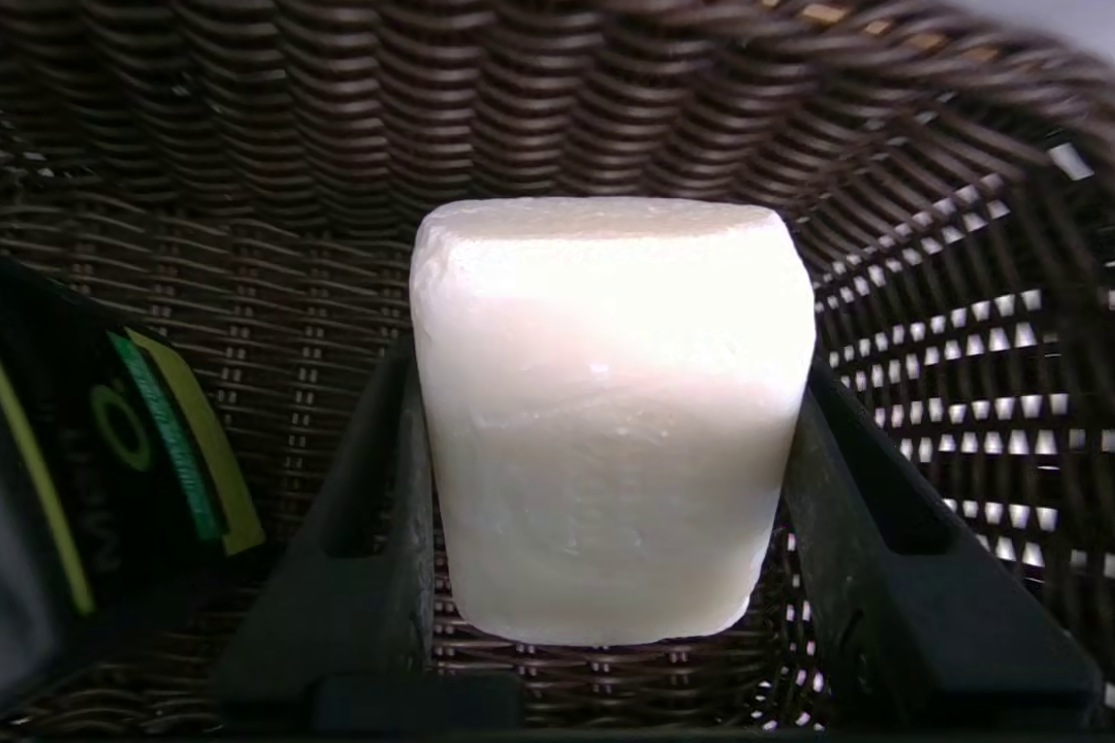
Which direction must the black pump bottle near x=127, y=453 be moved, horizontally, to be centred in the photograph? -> Right
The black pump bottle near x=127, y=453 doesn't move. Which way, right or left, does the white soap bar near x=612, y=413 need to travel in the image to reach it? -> Left
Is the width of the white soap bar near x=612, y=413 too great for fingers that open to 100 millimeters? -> Nope
